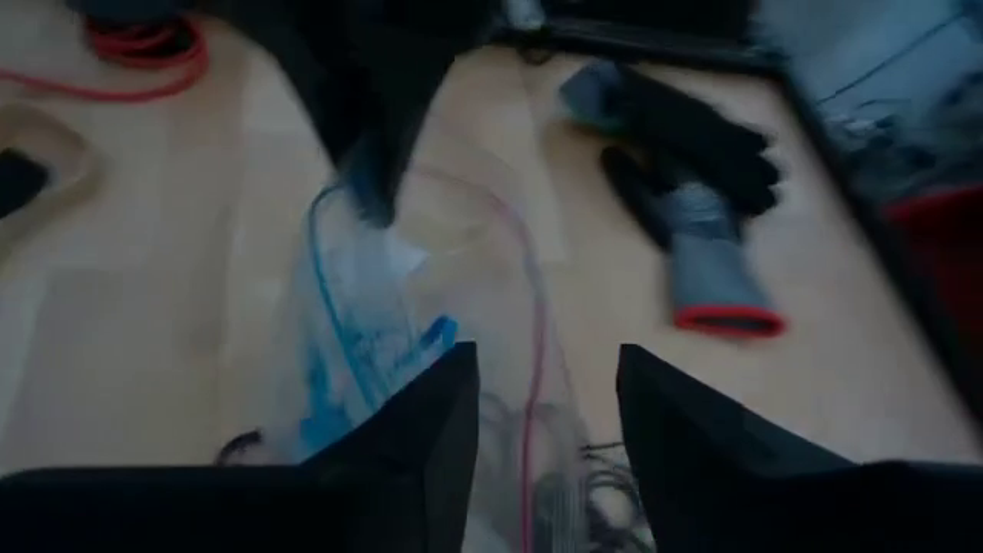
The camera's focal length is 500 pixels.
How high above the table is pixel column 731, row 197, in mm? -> approximately 16 mm
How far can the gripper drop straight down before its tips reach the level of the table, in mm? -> approximately 180 mm
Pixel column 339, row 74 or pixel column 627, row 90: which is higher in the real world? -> pixel column 339, row 74
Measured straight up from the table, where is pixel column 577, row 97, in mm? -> approximately 27 mm
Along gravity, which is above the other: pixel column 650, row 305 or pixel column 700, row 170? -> pixel column 700, row 170
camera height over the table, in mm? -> approximately 278 mm
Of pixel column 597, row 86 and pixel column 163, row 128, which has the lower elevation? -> pixel column 163, row 128
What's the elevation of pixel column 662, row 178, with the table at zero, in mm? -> approximately 20 mm
